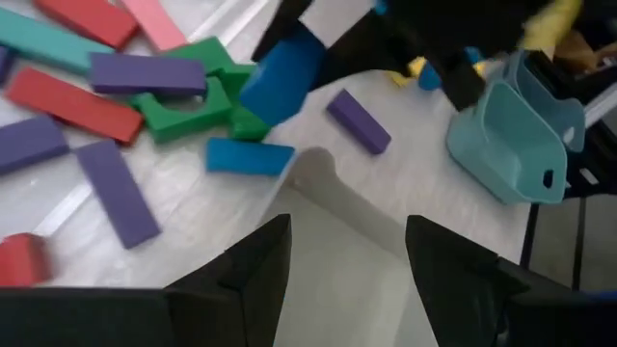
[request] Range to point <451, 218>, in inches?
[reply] Maybe 14.6in.
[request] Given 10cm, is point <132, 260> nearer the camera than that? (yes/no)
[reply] no
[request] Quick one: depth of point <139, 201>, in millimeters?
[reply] 216mm.
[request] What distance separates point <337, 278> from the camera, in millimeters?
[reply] About 284mm.
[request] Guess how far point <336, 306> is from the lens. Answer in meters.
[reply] 0.278m, roughly.
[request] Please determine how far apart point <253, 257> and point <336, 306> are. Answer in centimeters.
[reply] ~23.0cm
